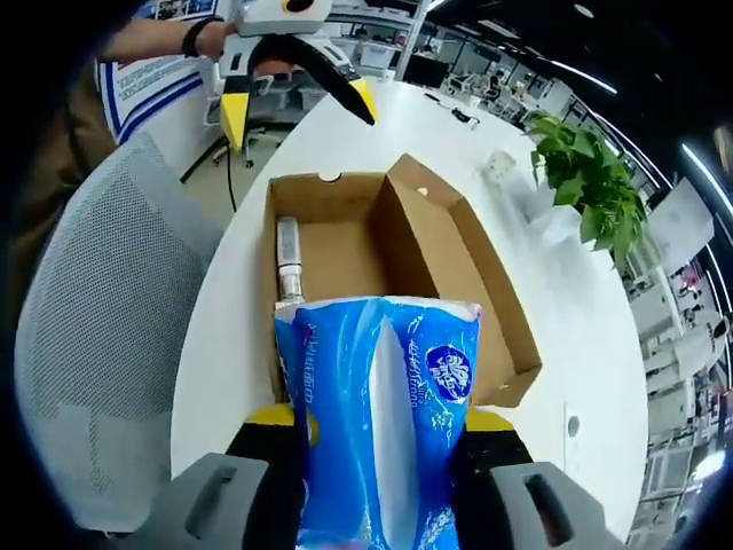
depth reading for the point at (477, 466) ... 2.2 in
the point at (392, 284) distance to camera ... 12.3 in
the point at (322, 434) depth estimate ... 2.7 in
